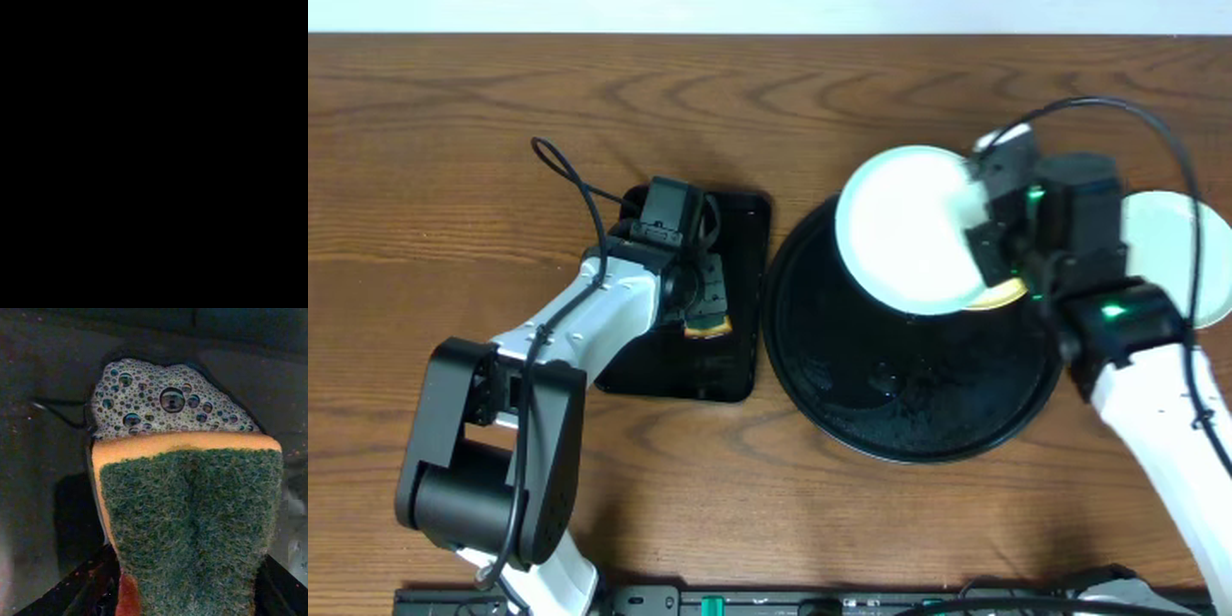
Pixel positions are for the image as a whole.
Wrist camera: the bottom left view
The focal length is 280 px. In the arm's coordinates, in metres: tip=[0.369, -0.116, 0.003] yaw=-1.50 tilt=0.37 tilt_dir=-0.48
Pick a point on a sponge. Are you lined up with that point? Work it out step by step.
Sponge: at (191, 523)
Spot straight below the gripper: (178, 560)
Error right in the image ≈ 0.000 m
Error up in the image ≈ 0.019 m
Image right, in the arm's axes = (cos(yaw), sin(yaw)) = (cos(-1.50), sin(-1.50)) = (0.071, -0.997)
Image up, in the arm's axes = (-sin(yaw), cos(yaw)) = (0.997, 0.071)
Move = error right × image right + error up × image up = 0.000 × (0.071, -0.997) + 0.019 × (0.997, 0.071) = (0.019, 0.001) m
New position = tip + move = (0.369, -0.116) + (0.019, 0.001) = (0.388, -0.115) m
Length of the move = √(0.019² + 0.001²) = 0.019 m
Lined up (within 0.02 m)? 0.019 < 0.02, so yes
